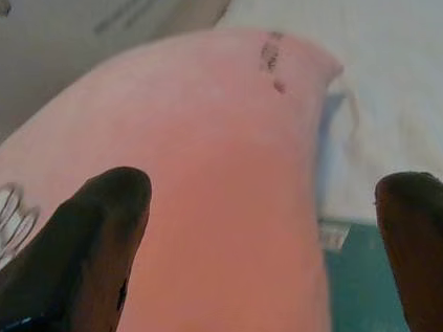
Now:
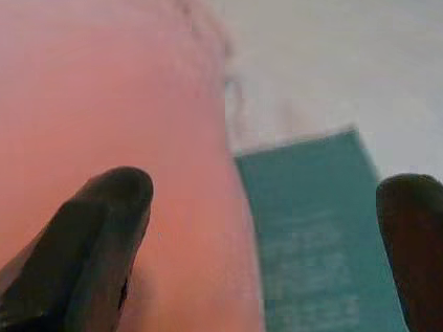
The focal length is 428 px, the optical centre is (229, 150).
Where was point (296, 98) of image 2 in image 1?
[418, 106]
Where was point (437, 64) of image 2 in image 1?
out of view
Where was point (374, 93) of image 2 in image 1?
out of view
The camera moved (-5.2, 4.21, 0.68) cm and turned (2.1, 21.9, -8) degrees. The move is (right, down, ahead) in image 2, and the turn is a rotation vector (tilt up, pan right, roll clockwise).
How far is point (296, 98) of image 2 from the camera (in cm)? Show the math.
Same point in image 1: (418, 106)
Lens distortion: small
Corrected for the turn = (418, 106) rotated by (-2.1, -21.9, 8) degrees = (246, 139)
Parallax in x = 246 - 296 = -50 px
Pixels from centre = 246 - 229 = 17 px
Depth = (focal length × move right - pixels from centre × move ahead) / parallax = (428 × (-5.2) - 17 × 0.68) / (-50) = (-2225.6 - 11.56) / (-50) = -2237.16 / (-50) = 44.7 cm
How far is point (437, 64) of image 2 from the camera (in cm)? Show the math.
Same point in image 1: out of view, so can't triangulate
Depth ≈ 55.5 cm
